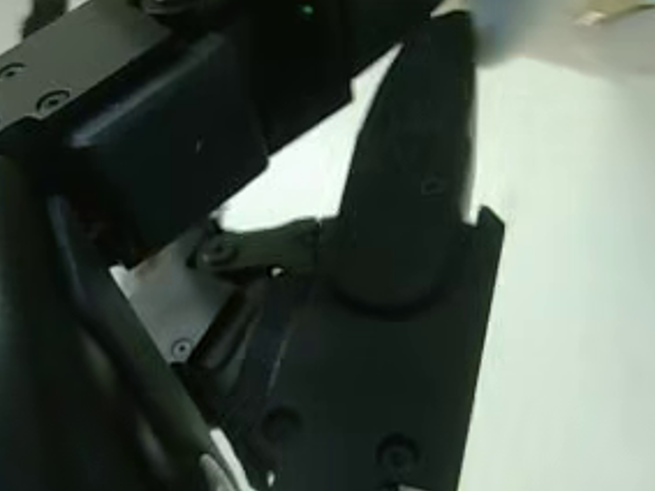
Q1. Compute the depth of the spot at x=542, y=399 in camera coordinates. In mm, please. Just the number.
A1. 208

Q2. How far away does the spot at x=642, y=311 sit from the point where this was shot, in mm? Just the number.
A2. 179

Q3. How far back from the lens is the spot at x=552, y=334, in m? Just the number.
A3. 0.210

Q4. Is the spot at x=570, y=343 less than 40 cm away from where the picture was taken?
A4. yes

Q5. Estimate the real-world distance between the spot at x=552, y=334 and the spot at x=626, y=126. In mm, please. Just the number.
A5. 60

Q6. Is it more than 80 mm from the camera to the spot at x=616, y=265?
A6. yes

